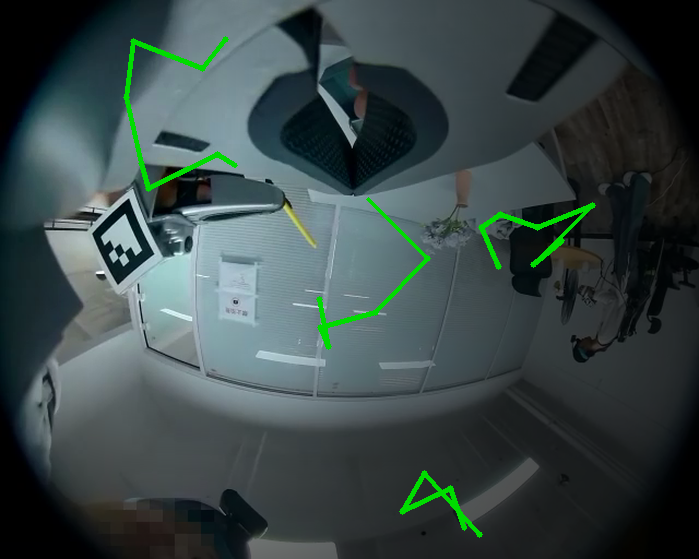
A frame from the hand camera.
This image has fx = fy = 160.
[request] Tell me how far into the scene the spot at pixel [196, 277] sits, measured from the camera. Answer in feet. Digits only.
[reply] 3.7
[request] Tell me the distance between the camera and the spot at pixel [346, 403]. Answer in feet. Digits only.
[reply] 4.9
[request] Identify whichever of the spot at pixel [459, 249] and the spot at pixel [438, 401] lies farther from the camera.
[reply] spot at pixel [438, 401]
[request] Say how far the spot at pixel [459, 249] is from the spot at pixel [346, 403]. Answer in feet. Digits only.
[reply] 6.3
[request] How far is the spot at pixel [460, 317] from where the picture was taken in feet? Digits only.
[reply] 4.9
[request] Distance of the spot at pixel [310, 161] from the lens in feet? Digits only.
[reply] 0.2
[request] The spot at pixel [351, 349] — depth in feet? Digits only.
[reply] 4.5
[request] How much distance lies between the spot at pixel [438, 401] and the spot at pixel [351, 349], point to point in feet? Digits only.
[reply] 4.9
